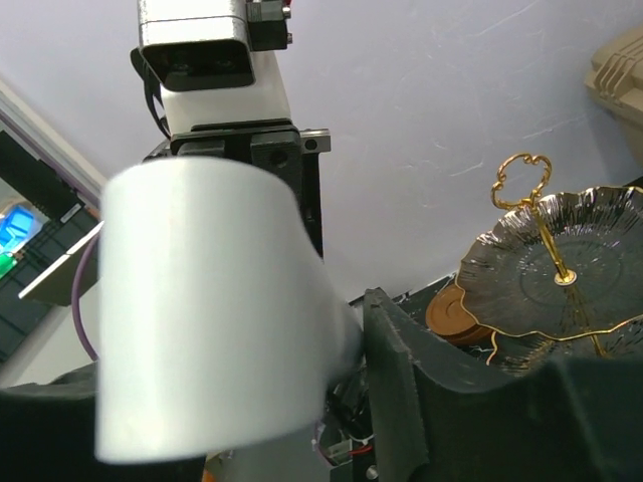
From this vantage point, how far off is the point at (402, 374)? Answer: 7.6 centimeters
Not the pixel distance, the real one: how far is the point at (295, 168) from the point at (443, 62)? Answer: 56.7 centimeters
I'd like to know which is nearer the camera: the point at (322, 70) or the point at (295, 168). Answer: The point at (295, 168)
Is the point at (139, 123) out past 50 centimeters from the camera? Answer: Yes
